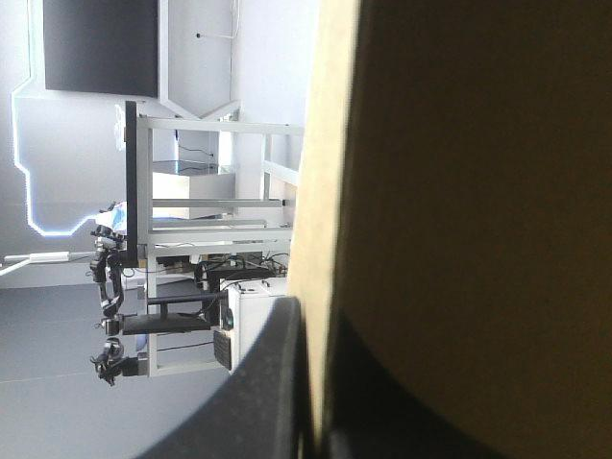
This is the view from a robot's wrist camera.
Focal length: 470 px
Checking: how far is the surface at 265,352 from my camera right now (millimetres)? Its depth is about 90 millimetres.
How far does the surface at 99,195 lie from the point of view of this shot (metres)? Estimated at 5.023 metres.
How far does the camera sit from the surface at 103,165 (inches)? I'd say 197.6 inches.
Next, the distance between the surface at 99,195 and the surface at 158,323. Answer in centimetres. roughly 304.7 centimetres
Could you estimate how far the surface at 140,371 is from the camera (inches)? Maybe 124.5 inches.
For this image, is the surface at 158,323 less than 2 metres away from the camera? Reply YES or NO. NO
